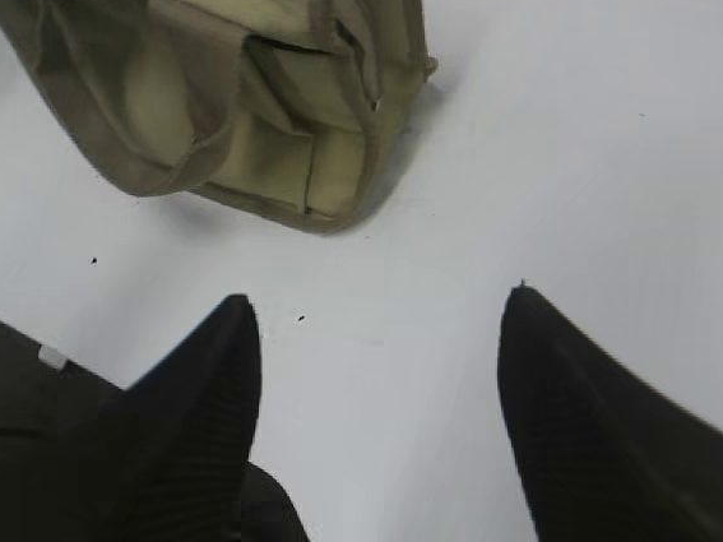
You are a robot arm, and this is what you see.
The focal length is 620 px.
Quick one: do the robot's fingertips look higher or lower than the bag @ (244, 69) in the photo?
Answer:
lower
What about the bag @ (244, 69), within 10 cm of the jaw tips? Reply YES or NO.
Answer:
NO
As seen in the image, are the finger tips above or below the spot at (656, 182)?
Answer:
below
